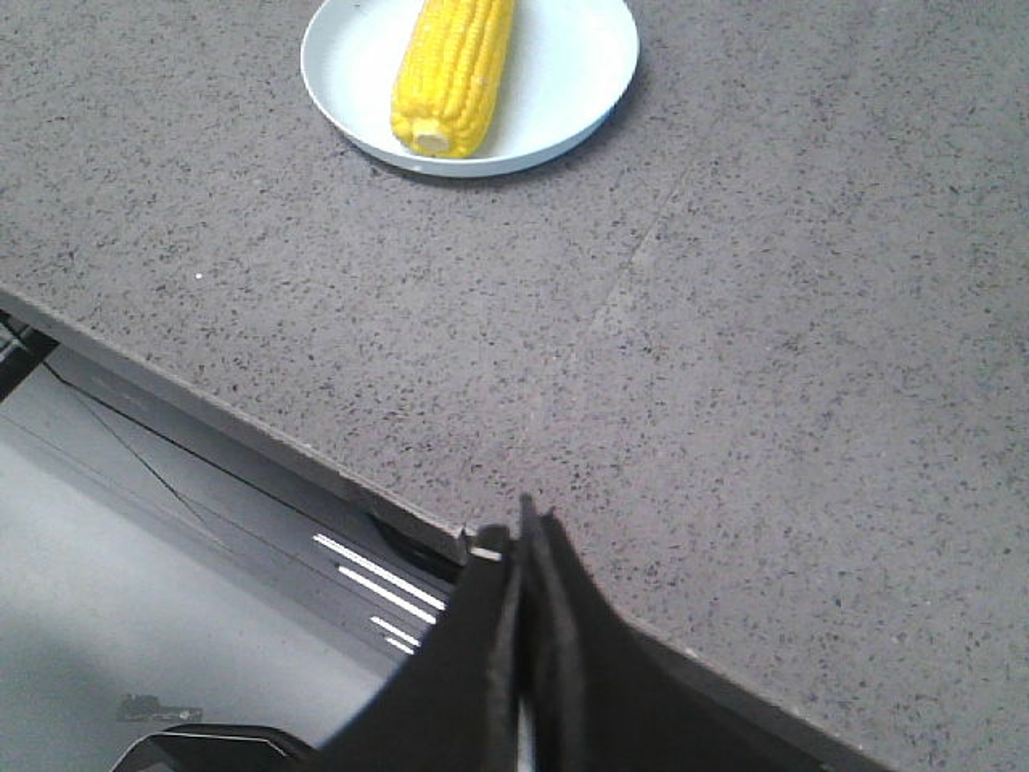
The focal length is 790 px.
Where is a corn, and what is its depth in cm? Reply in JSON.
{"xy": [447, 81], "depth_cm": 38.1}
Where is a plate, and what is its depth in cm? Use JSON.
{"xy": [573, 52], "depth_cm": 45.4}
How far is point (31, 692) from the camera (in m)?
1.04
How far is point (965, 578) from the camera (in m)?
0.30
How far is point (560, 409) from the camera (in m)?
0.34
